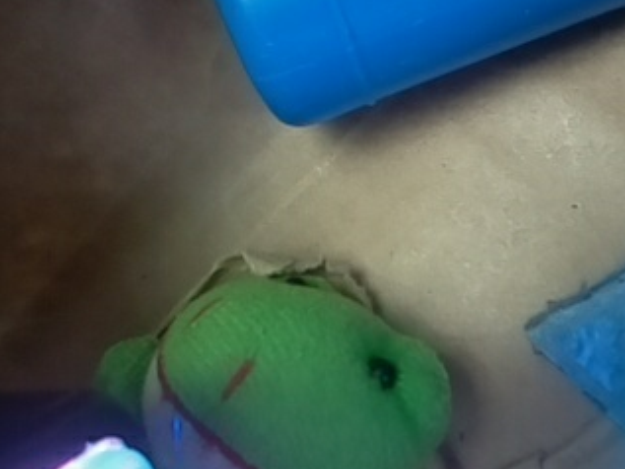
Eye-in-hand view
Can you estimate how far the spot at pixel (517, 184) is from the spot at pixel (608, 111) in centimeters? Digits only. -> 1.8
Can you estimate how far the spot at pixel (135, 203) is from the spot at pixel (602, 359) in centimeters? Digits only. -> 7.9
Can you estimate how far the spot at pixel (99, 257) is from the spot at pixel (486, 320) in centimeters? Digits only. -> 6.7
